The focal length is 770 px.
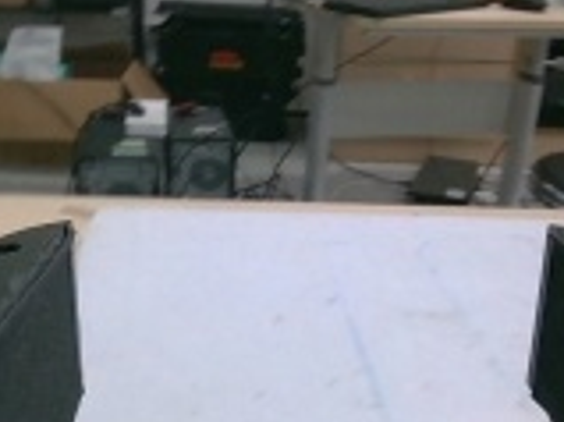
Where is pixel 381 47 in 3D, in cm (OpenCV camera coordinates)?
(34.1, -56.7, 273.6)

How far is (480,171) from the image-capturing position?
262.4cm

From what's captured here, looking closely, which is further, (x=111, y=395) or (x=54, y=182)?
(x=54, y=182)

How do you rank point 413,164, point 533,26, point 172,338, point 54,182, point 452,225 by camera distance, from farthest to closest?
point 413,164, point 54,182, point 533,26, point 452,225, point 172,338

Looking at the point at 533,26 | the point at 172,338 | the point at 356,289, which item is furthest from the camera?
the point at 533,26

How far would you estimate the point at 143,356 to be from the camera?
30.7 cm

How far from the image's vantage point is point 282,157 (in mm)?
2770

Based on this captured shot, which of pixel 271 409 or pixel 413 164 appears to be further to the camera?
pixel 413 164

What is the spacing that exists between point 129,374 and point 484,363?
14.4cm

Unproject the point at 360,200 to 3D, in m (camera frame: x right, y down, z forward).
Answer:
(0.234, -0.031, 2.383)

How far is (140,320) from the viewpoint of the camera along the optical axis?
33.4 centimetres

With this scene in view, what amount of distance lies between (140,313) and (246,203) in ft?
0.575

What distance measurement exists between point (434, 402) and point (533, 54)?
190.6 centimetres

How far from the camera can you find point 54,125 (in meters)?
2.451

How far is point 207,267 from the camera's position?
389mm

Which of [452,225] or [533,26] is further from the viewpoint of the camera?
[533,26]

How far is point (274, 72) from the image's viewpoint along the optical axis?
2.824 metres

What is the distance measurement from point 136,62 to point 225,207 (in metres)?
2.448

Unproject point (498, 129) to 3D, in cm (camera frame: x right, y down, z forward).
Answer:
(58.2, -21.9, 213.7)

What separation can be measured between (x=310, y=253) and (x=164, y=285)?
0.087 meters

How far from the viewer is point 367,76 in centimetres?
272.9

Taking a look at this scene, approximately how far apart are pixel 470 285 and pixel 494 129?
1828 millimetres

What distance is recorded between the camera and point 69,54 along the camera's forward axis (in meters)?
2.663
